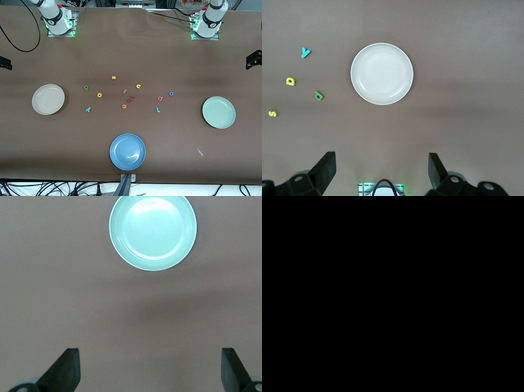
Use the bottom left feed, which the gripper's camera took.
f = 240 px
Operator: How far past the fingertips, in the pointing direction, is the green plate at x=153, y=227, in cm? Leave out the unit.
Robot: 40.6
